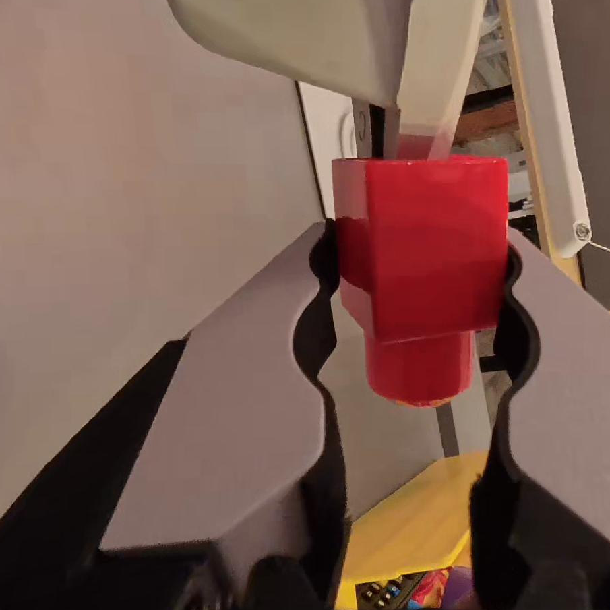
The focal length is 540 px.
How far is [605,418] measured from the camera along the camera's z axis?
7.2 cm

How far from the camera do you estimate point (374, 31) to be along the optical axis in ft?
0.34

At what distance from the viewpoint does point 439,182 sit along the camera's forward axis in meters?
0.11

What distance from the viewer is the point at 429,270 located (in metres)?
0.11

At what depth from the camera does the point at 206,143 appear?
311 mm

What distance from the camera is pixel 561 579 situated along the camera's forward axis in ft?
0.18

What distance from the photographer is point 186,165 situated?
296mm

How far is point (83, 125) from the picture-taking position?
0.25 meters

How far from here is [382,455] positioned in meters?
0.43
